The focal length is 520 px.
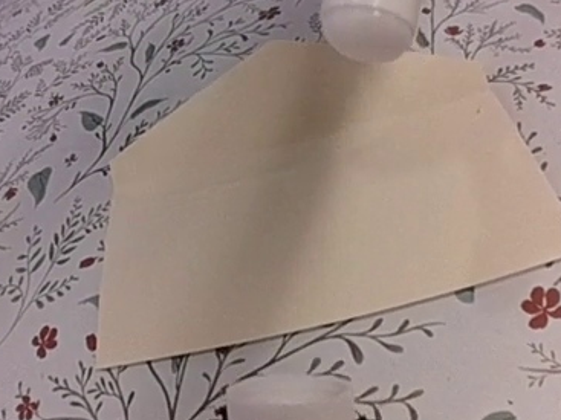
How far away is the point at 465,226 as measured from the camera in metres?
0.217

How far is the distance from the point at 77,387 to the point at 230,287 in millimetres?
85

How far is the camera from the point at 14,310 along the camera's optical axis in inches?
10.01

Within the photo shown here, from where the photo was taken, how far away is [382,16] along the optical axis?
0.095 metres

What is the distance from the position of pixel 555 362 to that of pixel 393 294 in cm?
7.1

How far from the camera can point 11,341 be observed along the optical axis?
0.243m

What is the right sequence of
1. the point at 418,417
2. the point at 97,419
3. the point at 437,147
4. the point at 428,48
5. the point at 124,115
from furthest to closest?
the point at 124,115, the point at 428,48, the point at 437,147, the point at 97,419, the point at 418,417

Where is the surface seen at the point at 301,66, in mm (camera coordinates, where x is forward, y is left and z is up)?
(322, -13, 91)

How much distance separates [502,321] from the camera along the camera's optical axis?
0.618 ft

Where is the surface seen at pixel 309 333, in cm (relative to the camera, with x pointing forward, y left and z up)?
(20.8, -1.2, -5.0)

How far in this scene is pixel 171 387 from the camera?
8.17 inches

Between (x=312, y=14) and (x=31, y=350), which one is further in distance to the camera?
(x=312, y=14)

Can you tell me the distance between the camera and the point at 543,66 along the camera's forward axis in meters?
0.270

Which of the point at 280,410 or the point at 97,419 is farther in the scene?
the point at 97,419

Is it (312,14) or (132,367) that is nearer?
(132,367)

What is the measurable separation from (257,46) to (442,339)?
0.243 meters

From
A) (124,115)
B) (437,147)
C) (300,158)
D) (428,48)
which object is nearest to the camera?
(437,147)

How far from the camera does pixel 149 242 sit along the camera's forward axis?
259mm

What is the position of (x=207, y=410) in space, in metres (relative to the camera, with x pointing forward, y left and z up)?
(0.197, 0.029, -0.080)

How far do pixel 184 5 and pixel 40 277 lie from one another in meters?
0.272

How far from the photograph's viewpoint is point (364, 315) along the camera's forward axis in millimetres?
206

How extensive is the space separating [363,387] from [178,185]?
149mm

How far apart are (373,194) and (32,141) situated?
255mm
